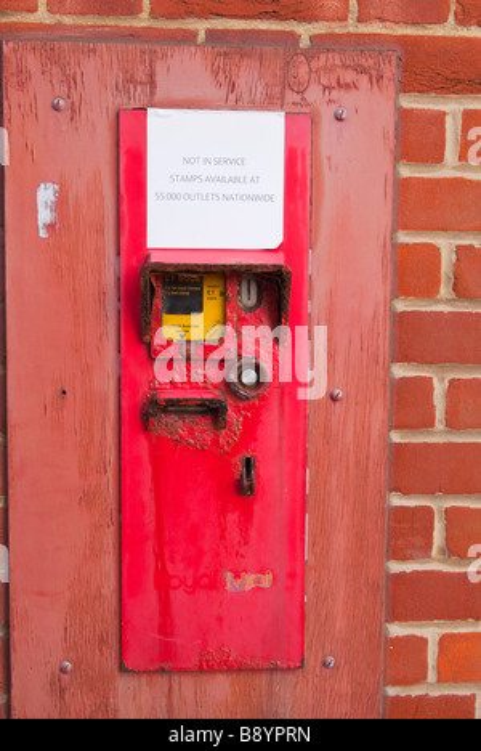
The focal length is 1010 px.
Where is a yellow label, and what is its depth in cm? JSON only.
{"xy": [193, 307], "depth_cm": 112.9}
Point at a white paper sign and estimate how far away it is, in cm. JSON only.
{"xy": [215, 180], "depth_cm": 112.5}
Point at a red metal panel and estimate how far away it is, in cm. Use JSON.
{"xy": [193, 459], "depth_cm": 115.2}
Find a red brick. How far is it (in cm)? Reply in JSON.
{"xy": [430, 706], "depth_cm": 121.6}
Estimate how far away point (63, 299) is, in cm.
114.1
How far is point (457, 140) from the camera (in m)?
1.154
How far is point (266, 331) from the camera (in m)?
1.140
